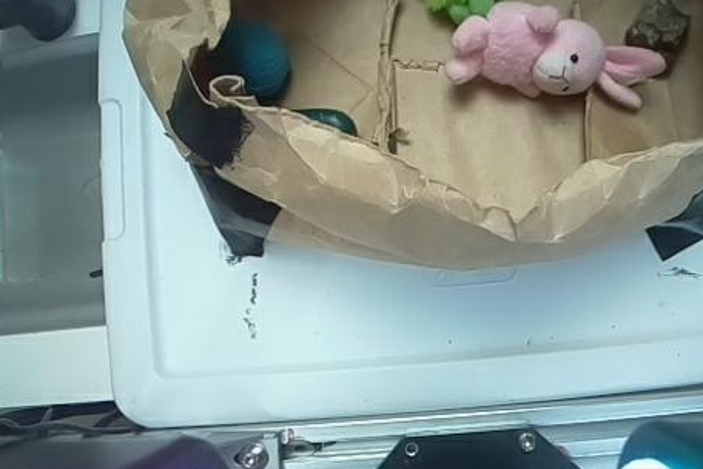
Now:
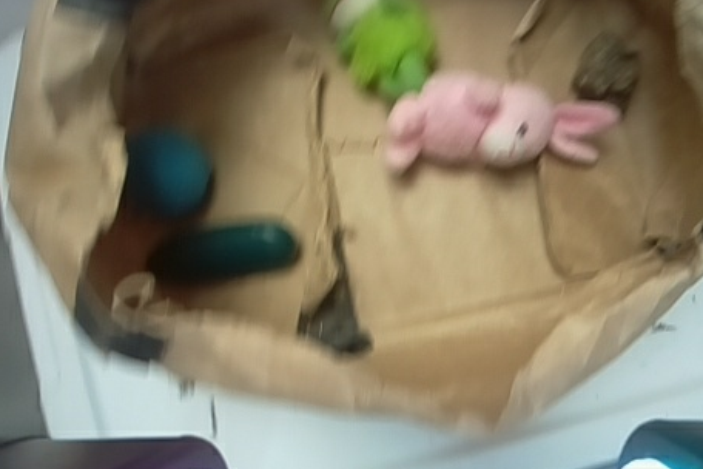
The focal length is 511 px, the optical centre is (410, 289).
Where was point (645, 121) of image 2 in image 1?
[689, 79]
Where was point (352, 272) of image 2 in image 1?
hidden
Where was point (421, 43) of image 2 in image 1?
out of view
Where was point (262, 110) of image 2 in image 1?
[343, 23]
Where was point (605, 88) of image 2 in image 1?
[655, 39]
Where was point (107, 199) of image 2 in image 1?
[211, 31]
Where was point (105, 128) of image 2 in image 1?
out of view
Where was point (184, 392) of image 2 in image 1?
[231, 263]
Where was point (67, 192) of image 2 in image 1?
[180, 20]
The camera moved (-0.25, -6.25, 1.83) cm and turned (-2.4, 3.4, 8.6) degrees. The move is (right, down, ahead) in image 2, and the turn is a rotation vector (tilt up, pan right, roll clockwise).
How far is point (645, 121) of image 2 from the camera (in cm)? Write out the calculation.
Match in image 1: (689, 79)
Lens distortion: too large to triangulate
Estimated depth ≈ 26.0 cm
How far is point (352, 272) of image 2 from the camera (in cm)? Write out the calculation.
Match in image 1: hidden, so can't triangulate
Estimated depth ≈ 25.5 cm
